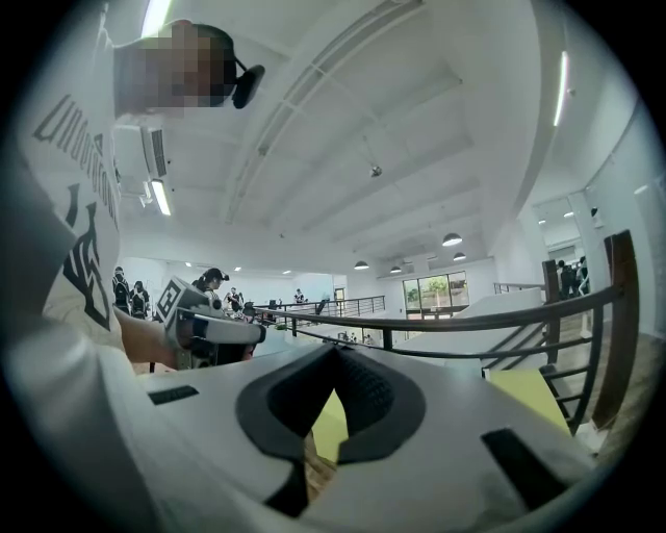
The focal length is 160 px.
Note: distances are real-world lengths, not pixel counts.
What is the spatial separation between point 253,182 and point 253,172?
28.5 centimetres

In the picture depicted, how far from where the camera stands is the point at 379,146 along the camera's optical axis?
263.7 cm

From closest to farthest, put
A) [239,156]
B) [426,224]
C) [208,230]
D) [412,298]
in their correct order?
[239,156] < [208,230] < [426,224] < [412,298]

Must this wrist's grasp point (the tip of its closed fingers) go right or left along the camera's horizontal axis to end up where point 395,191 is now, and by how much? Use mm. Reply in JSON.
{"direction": "right", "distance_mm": 1758}

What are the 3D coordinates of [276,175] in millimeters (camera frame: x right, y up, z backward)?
(-1344, 2084, -3244)

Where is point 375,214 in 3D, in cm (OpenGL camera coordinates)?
(146.5, 178.7, -536.9)

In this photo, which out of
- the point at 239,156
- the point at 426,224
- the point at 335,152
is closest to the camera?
the point at 239,156

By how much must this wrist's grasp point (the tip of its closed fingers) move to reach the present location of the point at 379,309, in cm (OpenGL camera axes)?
(232.3, -224.3, -761.0)

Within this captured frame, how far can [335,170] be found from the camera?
328.4cm

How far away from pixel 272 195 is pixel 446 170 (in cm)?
461.8

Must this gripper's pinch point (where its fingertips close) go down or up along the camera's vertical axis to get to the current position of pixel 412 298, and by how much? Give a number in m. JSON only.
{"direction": "down", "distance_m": 1.662}

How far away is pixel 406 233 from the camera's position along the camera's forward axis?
625.7 centimetres

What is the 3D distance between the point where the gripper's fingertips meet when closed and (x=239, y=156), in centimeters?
342.5

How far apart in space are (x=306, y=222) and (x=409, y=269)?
5521 mm

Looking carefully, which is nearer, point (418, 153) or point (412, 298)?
point (418, 153)

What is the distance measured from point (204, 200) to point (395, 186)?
528.8cm

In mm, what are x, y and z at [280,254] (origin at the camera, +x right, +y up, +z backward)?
(-2074, 404, -5880)

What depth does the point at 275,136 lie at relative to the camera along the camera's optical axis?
205.2 cm

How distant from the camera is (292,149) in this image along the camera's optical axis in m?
2.590

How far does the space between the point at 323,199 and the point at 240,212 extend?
2.695 m

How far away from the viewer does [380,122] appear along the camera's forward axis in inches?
82.72

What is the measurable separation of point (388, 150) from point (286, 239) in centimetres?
459.0

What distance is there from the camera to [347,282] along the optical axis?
7407 mm

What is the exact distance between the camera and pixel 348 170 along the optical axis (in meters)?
3.313

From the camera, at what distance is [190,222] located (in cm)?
386.6

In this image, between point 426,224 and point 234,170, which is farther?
point 426,224

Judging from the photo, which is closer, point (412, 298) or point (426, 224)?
point (426, 224)
